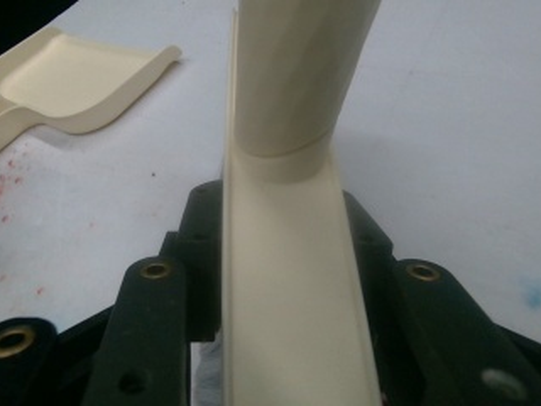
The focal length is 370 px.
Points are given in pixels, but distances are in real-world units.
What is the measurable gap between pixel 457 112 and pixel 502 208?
2.42 inches

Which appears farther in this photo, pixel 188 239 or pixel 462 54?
pixel 462 54

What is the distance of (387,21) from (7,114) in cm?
27.6

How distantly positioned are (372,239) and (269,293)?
2.8 centimetres

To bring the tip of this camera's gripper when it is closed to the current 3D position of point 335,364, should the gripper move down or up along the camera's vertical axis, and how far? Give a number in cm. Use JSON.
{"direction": "down", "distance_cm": 2.2}

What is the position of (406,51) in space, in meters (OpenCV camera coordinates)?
(0.084, -0.094, 0.235)

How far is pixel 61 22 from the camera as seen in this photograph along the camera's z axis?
380mm

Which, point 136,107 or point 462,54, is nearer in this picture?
point 462,54

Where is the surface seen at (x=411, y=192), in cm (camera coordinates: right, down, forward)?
(6.3, -0.5, 17.1)

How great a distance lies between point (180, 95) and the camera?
25.3 cm

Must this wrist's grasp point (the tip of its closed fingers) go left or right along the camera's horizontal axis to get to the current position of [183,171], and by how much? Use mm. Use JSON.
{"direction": "left", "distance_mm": 48}

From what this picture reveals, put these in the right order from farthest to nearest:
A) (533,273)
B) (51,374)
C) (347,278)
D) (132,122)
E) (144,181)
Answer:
(132,122) → (144,181) → (533,273) → (347,278) → (51,374)

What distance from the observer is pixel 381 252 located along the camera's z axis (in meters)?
0.08

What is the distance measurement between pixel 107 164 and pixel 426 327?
210mm

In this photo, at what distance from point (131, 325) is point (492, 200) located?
157 mm

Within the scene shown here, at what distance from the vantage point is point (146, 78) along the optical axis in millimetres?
254

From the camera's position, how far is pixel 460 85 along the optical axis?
8.19 inches

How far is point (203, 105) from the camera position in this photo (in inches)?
9.46

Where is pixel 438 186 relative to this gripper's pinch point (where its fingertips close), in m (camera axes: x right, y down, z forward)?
(0.076, -0.014, 0.058)

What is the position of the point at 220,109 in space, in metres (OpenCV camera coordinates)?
(-0.032, -0.060, 0.234)

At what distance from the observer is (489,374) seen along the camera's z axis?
0.05m

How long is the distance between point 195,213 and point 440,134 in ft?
0.48

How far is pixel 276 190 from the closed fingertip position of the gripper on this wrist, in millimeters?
24

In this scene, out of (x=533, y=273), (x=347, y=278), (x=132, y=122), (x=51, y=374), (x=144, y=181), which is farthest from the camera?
(x=132, y=122)

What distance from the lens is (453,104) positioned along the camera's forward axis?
0.20 m

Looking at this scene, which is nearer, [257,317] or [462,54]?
[257,317]

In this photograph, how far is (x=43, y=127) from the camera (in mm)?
261
